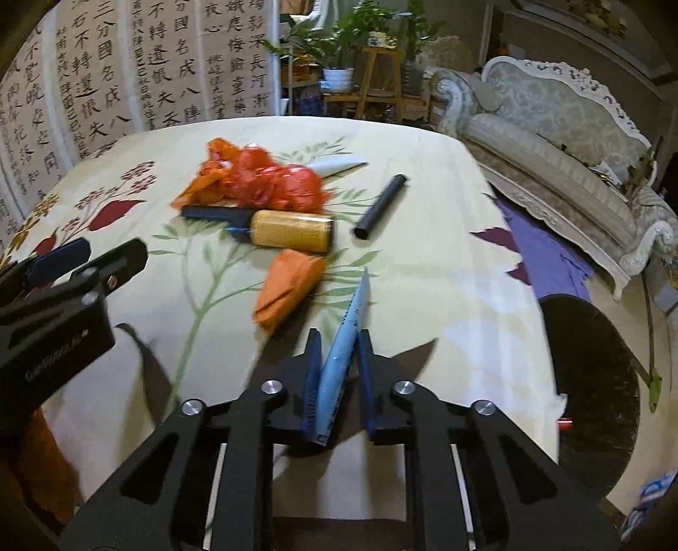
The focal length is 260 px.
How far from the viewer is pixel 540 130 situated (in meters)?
1.28

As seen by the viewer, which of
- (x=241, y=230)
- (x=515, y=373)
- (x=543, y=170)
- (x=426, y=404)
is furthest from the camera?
(x=543, y=170)

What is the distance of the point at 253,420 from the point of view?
61 millimetres

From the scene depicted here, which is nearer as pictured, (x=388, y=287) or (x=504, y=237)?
(x=388, y=287)

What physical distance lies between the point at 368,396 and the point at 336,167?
0.700 feet

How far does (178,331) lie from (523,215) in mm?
1749

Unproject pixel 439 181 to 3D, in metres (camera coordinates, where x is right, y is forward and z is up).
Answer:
(0.101, 0.242, 0.094)

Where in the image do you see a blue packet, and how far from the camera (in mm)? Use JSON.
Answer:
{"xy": [345, 334], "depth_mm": 115}

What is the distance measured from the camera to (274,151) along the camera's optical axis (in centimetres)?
27.7

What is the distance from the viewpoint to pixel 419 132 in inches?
13.58

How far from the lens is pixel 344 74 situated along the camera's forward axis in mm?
1014

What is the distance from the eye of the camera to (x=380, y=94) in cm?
110.6

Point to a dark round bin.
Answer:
(593, 389)

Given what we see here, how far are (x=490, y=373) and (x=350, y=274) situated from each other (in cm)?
10.1

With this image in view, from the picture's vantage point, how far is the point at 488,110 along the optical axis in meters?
1.33

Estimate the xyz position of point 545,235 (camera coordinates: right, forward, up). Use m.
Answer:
(1.225, 1.194, 0.229)

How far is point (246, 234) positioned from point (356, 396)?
0.391 feet

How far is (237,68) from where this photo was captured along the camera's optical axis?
77.1 centimetres

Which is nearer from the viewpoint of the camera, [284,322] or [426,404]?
[426,404]
